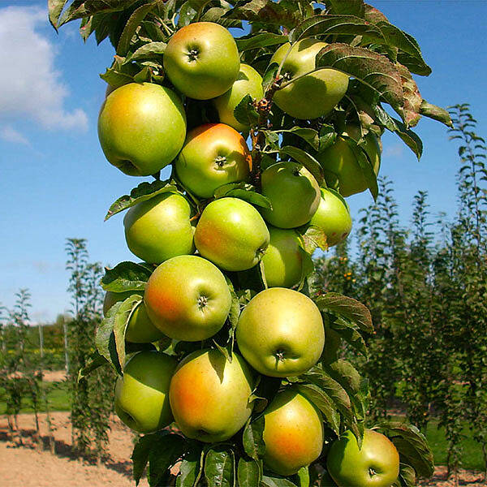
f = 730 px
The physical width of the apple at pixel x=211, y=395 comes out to 75 millimeters.
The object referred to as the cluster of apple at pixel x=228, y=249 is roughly 388 millimeters long.
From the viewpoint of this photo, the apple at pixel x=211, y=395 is 589 millimeters away.
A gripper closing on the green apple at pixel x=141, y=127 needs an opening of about 76 millimeters.
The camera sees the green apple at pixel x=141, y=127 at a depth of 620 millimeters.
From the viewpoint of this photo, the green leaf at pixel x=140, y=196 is 636 millimeters away.
